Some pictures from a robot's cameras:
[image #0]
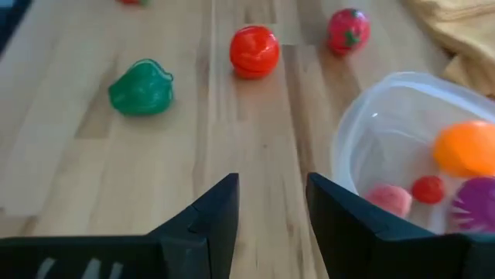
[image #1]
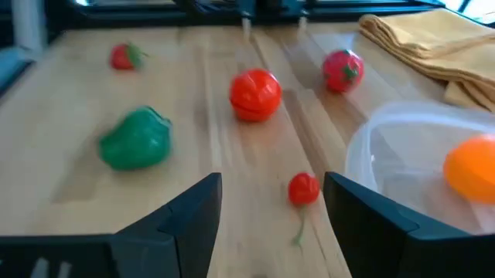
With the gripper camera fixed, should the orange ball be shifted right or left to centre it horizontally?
left
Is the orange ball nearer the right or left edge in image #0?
right
